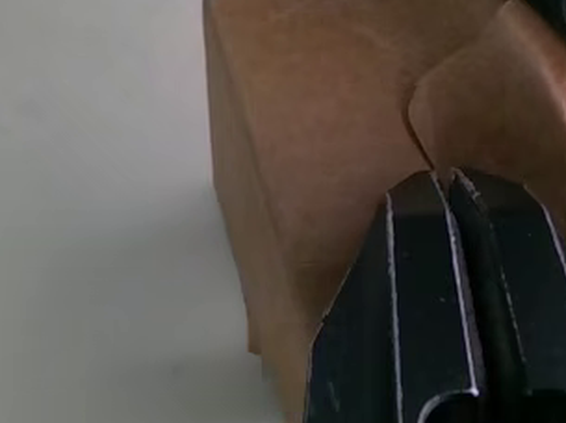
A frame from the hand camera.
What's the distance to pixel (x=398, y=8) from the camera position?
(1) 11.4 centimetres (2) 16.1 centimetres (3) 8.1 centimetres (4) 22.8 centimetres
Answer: (1) 11.4 centimetres
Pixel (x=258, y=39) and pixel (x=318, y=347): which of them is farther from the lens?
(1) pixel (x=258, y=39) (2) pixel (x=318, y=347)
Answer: (1) pixel (x=258, y=39)
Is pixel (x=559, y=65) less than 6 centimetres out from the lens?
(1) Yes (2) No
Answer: (2) No
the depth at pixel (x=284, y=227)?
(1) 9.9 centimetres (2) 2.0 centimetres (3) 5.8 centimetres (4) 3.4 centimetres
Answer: (1) 9.9 centimetres
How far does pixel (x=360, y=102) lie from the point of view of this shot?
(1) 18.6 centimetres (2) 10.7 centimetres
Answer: (2) 10.7 centimetres
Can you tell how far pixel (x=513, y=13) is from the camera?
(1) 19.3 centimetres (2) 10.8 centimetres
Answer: (2) 10.8 centimetres
